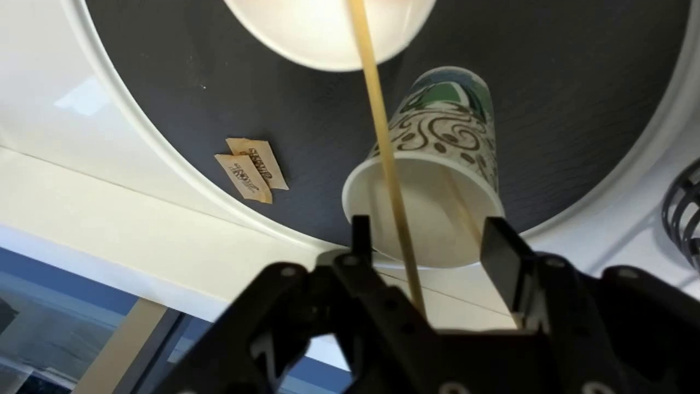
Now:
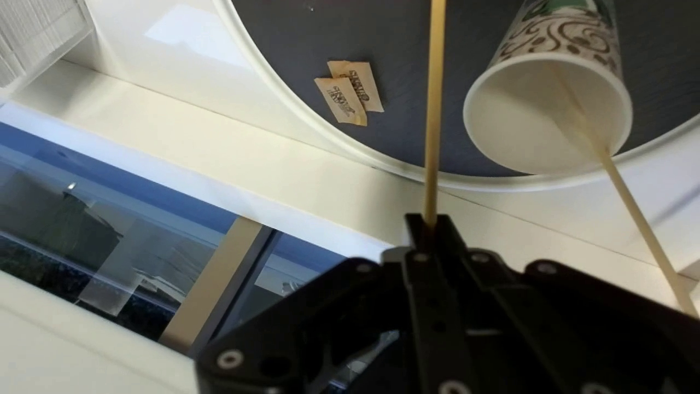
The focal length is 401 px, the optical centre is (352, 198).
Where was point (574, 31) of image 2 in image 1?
[443, 127]
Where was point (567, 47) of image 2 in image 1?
[435, 145]
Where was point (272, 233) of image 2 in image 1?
[180, 316]
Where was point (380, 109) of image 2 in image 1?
[285, 187]
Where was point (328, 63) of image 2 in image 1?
[227, 140]
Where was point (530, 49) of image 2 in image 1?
[399, 146]
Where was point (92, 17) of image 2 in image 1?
out of view
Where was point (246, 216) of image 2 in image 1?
[147, 298]
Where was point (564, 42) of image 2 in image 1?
[432, 140]
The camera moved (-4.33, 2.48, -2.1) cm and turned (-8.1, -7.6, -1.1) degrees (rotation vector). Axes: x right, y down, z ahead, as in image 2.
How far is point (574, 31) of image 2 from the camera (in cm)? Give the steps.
Match in image 1: (443, 127)
Lens distortion: small
With the camera's turn undone = (443, 127) rotated by (8.1, 7.6, 1.1) degrees = (508, 65)
Parallax in x = 508 - 574 = -66 px
Pixels from centre = 508 - 352 = 156 px
Depth = (focal length * move right - pixels from centre * move ahead) / parallax = (401 * (-4.33) - 156 * (-2.1)) / (-66) = (-1736.33 - (-327.6)) / (-66) = -1408.73 / (-66) = 21.3 cm
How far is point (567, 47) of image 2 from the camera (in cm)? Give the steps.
Match in image 1: (435, 145)
Lens distortion: small
With the camera's turn undone = (435, 145) rotated by (8.1, 7.6, 1.1) degrees = (498, 85)
Parallax in x = 498 - 567 = -69 px
Pixels from centre = 498 - 352 = 146 px
Depth = (focal length * move right - pixels from centre * move ahead) / parallax = (401 * (-4.33) - 146 * (-2.1)) / (-69) = (-1736.33 - (-306.6)) / (-69) = -1429.73 / (-69) = 20.7 cm
